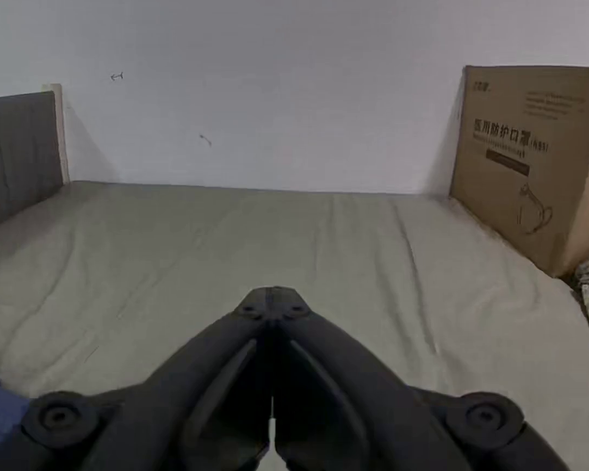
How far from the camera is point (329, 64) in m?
0.885

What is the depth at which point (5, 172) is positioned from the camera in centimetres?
62.9

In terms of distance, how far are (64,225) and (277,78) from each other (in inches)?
30.64

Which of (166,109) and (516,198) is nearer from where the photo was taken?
(516,198)

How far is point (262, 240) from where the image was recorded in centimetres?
73.0

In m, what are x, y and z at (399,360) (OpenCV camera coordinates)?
(0.154, 0.190, 0.428)

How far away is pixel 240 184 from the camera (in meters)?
1.051

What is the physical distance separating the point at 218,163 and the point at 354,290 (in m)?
0.668

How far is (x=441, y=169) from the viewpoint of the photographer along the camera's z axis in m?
1.086

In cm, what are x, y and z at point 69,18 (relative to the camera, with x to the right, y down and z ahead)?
(-82.0, -73.5, 70.9)

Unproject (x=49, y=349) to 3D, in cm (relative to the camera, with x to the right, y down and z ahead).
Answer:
(-34.8, 19.3, 34.9)

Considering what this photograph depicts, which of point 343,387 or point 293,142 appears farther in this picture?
point 293,142

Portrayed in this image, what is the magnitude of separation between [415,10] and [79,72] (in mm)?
1230

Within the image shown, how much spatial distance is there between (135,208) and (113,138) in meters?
0.342

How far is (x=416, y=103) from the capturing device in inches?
37.83

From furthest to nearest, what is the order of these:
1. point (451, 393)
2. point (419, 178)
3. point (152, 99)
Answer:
point (419, 178)
point (152, 99)
point (451, 393)

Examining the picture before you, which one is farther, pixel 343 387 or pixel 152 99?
pixel 152 99

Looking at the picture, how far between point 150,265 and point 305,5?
87.9 centimetres

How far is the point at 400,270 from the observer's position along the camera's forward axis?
2.105 feet

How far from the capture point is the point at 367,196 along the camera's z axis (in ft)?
3.441

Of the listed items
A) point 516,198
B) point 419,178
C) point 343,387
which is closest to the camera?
point 343,387

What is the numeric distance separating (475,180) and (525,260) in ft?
1.247

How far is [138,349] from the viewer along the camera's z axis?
1.310 feet
